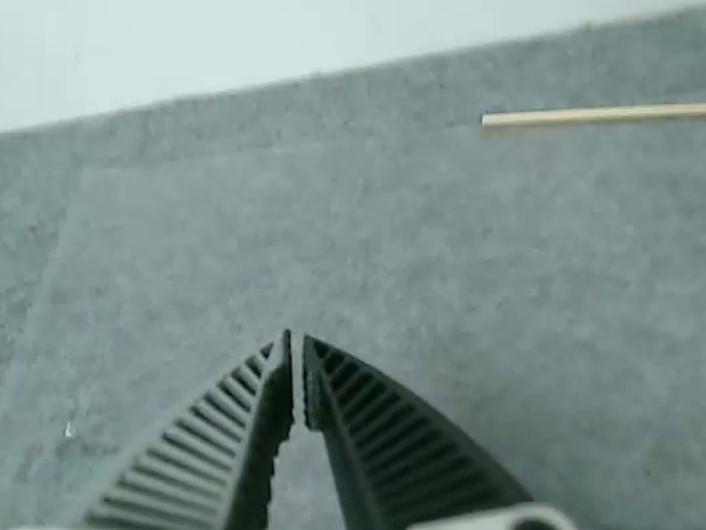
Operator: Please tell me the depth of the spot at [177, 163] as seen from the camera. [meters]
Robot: roughly 0.424 meters
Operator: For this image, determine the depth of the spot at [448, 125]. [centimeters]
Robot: roughly 41.8 centimeters
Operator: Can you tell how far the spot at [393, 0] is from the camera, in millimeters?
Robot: roughly 444 millimeters
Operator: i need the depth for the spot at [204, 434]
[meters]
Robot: roughly 0.095 meters
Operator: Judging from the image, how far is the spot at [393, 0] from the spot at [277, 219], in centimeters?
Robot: roughly 19.8 centimeters
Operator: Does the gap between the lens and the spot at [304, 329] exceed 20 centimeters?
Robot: yes
